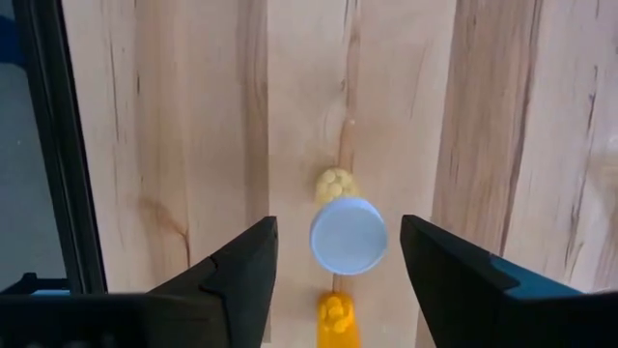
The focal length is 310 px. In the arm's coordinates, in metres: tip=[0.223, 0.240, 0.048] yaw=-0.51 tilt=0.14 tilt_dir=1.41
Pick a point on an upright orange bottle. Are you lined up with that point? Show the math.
Upright orange bottle: at (349, 237)
Spot straight below the gripper: (345, 227)
Gap right in the image ≈ 0.002 m
Gap up in the image ≈ -0.001 m
Image right, in the arm's axes = (cos(yaw), sin(yaw)) = (cos(-0.51), sin(-0.51)) = (0.873, -0.488)
Image up, in the arm's axes = (-sin(yaw), cos(yaw)) = (0.488, 0.873)
Move = gap right × image right + gap up × image up = 0.002 × (0.873, -0.488) + (-0.001) × (0.488, 0.873) = (0.001, -0.002) m
Target = tip + move = (0.223, 0.240) + (0.001, -0.002) = (0.224, 0.238) m
Length of the move = √(0.001² + (-0.002)²) = 0.002 m
Lined up (within 0.02 m)? 0.002 < 0.02, so yes
